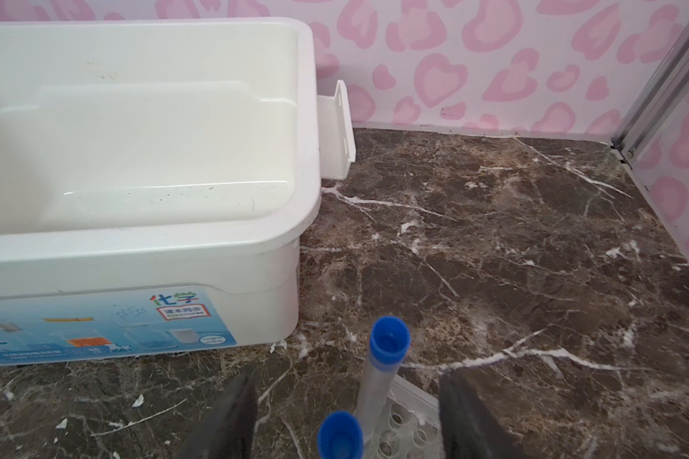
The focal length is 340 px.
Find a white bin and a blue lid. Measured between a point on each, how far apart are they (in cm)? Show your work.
White bin: at (89, 165), depth ≈ 37.2 cm
Blue lid: at (340, 432), depth ≈ 11.5 cm
Difference across the image ≈ 29.7 cm
Depth difference = 37.2 − 11.5 = 25.7 cm
Straight-line distance = √(difference across the image² + depth difference²) = √(29.7² + 25.7²) = 39.3 cm
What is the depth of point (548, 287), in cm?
33.4
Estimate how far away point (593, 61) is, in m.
0.451
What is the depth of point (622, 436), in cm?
25.5
